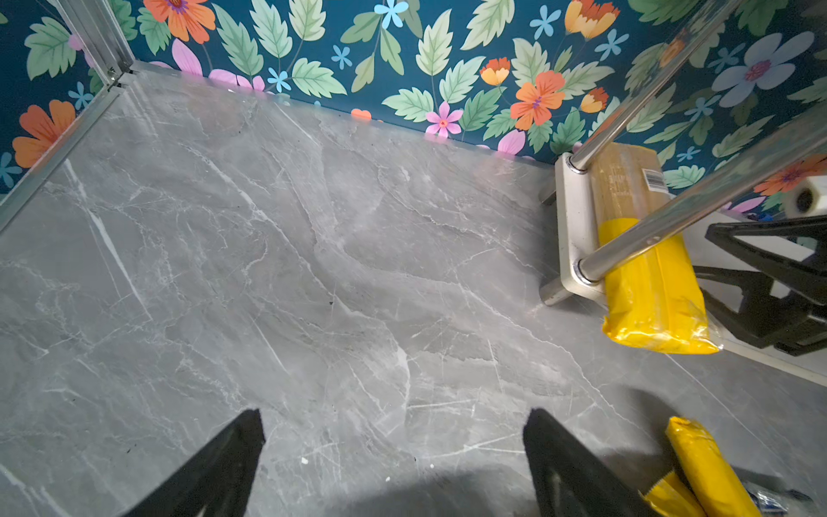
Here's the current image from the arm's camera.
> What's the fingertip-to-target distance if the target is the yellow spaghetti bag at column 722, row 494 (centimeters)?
34.5 centimeters
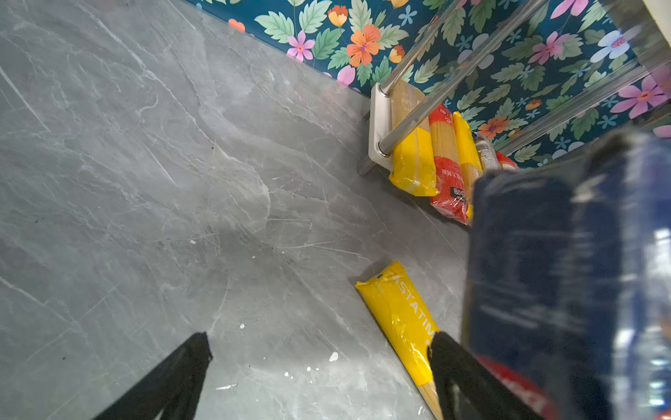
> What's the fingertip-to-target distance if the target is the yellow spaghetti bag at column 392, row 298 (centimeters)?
26.8 centimeters
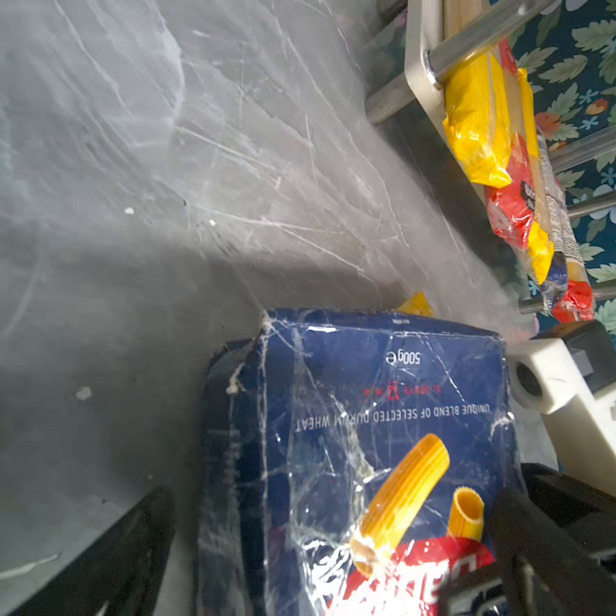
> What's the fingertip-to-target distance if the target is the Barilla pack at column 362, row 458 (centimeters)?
1.5 centimeters
